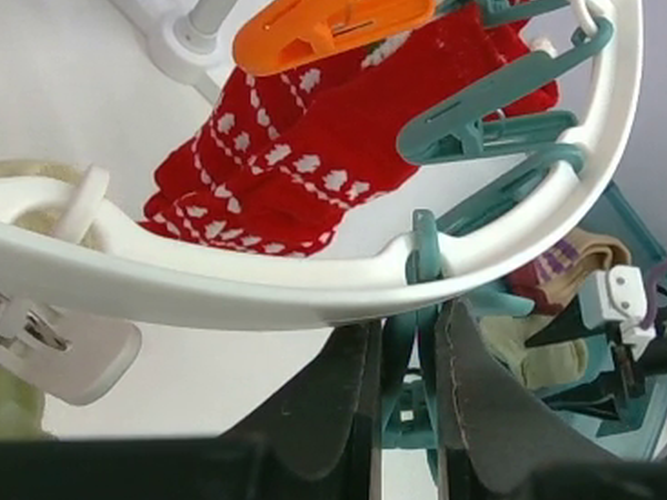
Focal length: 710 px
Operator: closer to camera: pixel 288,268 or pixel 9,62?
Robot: Pixel 288,268 is closer to the camera.
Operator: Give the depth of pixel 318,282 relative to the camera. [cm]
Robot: Its depth is about 11.6 centimeters.
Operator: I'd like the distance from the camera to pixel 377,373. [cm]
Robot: Depth: 11.0 centimeters.
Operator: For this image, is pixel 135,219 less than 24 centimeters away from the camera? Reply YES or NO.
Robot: NO
